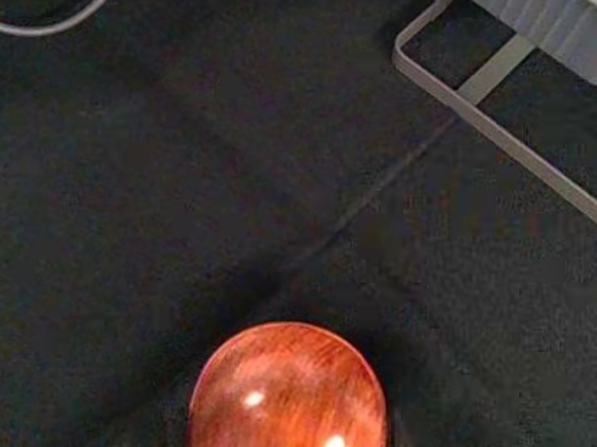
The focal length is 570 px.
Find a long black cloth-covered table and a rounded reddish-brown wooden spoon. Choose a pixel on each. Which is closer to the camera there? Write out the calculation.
Long black cloth-covered table: at (143, 258), depth ~ 22.2 cm
Rounded reddish-brown wooden spoon: at (286, 434), depth ~ 16.5 cm
Depths: 16.5 < 22.2
Closer: rounded reddish-brown wooden spoon
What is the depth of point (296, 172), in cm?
22.8
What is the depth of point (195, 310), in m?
0.21
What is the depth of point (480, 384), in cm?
19.8
